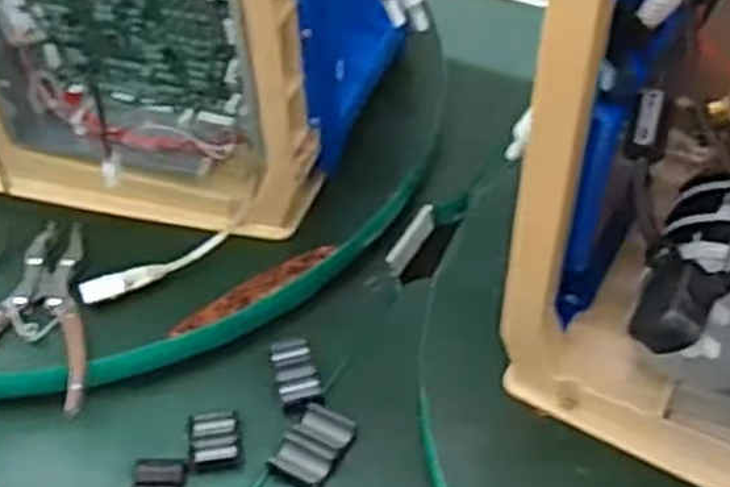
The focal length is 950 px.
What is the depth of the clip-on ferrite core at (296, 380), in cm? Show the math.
Edge pixels: (284, 339), (304, 408)
Actual size ≈ 5.5 cm
Size in pixels = √((304 − 284)² + (408 − 339)²) = 72 px
Distance from the camera = focal length × actual size / size in pixels = 950 × 5.5 / 72 = 72.6 cm
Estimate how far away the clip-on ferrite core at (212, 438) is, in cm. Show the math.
Edge pixels: (214, 411), (214, 470)
Actual size ≈ 4.3 cm
Size in pixels = 470 − 411 = 59 px
Distance from the camera = focal length × actual size / size in pixels = 950 × 4.3 / 59 = 69.2 cm
